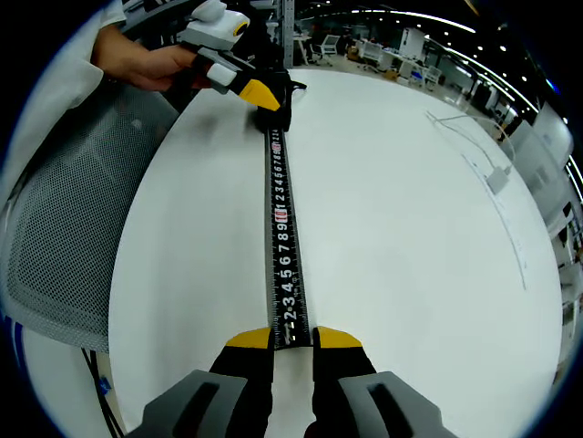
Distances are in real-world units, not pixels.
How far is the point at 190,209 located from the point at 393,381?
19.4 cm

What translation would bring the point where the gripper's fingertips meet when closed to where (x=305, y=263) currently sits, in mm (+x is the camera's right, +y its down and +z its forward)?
(5, -38, 18)

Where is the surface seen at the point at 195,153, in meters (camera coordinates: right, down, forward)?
(-0.131, -0.104, 0.217)

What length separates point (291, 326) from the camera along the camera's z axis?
0.356ft

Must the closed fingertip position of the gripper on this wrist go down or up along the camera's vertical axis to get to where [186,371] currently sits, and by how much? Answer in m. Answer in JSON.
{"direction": "down", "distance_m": 0.044}

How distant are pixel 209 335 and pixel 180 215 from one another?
112mm

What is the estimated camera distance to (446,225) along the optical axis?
0.160 m

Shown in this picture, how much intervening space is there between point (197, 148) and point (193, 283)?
187mm

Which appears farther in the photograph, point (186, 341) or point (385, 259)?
point (385, 259)

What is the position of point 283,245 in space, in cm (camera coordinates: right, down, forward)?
(-0.8, 1.0, 14.8)

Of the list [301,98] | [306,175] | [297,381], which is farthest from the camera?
[301,98]

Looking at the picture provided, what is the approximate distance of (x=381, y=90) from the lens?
36.6cm

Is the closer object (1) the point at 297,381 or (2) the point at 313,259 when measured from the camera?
(1) the point at 297,381

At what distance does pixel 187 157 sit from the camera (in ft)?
0.700

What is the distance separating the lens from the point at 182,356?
0.348 ft

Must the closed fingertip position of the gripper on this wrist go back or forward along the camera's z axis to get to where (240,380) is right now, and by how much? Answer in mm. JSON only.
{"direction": "back", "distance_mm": 73}

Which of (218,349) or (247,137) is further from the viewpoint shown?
(247,137)

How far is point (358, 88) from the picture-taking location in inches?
14.11

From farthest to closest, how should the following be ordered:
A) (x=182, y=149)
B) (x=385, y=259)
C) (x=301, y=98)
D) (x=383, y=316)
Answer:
(x=301, y=98), (x=182, y=149), (x=385, y=259), (x=383, y=316)

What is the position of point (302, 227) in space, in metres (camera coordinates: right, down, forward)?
(0.007, -0.004, 0.158)

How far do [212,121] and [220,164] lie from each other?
0.440 feet

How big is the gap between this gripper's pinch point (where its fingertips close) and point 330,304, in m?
0.024

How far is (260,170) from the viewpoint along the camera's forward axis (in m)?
0.196

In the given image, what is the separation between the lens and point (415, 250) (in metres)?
0.148

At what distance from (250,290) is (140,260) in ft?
0.377

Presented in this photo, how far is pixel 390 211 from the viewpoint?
166 mm

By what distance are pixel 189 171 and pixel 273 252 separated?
15.0cm
